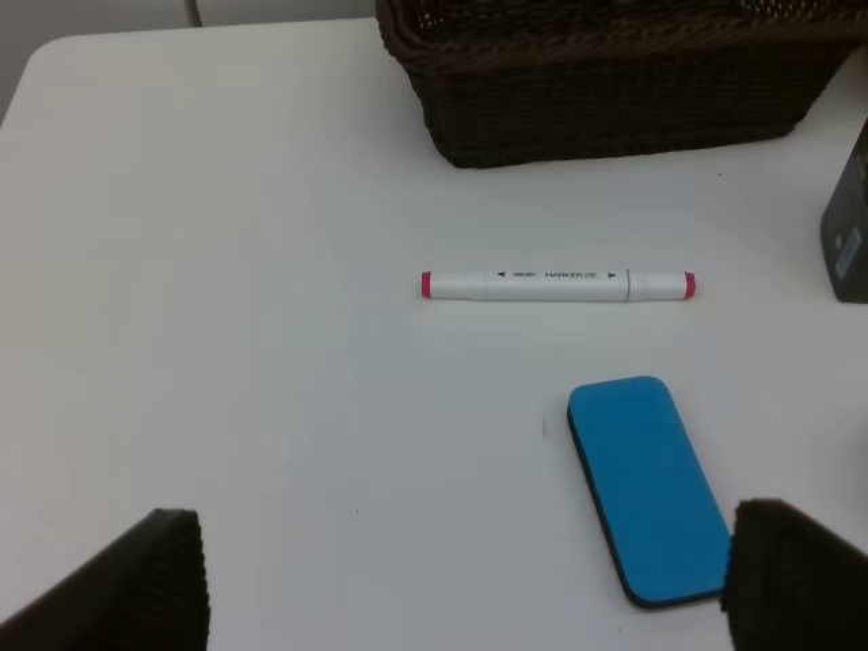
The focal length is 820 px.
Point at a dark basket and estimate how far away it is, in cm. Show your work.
Location: (610, 82)
Edges: (411, 84), (826, 84)
Size in pixels = 826 − 411 = 415 px
Real size ≈ 24.0 cm
Distance from the camera = focal length × real size / size in pixels = 820 × 24.0 / 415 = 47.4 cm
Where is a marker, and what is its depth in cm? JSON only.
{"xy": [556, 284], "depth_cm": 44.9}
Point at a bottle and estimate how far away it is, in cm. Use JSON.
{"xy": [848, 224], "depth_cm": 42.9}
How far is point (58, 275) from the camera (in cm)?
47.8
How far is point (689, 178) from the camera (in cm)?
51.7
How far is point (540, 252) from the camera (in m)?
0.481
